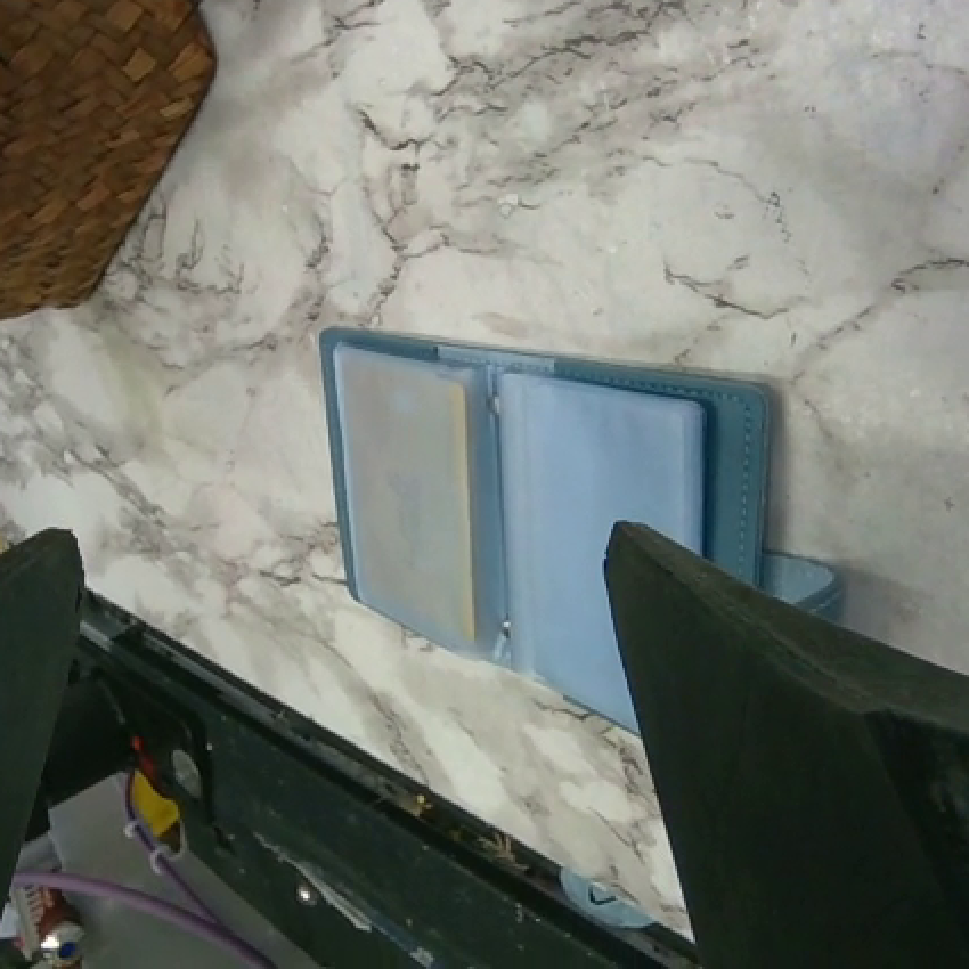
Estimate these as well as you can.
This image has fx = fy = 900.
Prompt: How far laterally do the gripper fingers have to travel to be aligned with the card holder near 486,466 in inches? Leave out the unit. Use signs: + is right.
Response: 1.5

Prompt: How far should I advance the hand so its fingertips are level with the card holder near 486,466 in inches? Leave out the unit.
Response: 3.0

